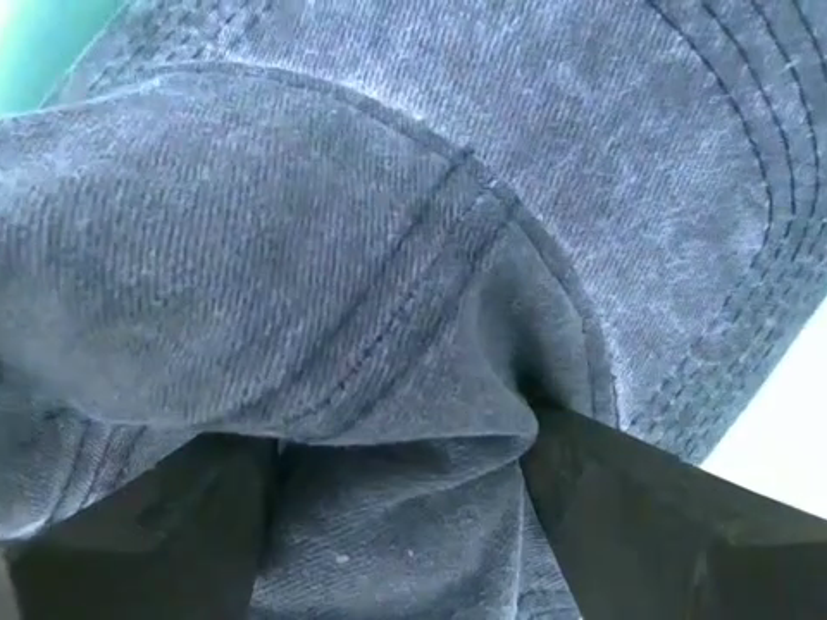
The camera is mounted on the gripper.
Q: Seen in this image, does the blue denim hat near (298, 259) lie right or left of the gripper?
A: left
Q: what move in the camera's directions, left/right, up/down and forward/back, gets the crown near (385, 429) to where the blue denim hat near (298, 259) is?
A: 1.3 cm to the left, 2.5 cm up, 0.8 cm back
